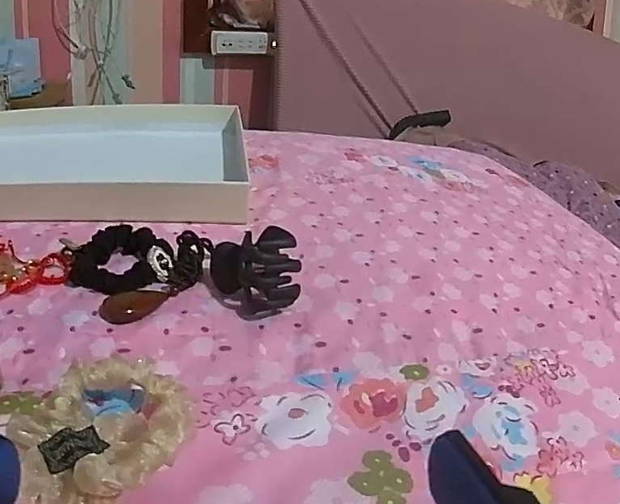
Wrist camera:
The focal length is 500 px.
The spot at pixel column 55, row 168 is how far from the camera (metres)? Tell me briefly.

That's 0.441 m.

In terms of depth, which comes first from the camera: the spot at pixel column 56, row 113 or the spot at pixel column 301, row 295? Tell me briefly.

The spot at pixel column 301, row 295 is nearer.

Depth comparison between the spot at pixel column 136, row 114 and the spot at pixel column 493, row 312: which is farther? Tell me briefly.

The spot at pixel column 136, row 114.

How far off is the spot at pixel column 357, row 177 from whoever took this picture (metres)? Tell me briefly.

It's 0.472 m away.

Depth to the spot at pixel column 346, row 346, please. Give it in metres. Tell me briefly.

Somewhere near 0.265 m.

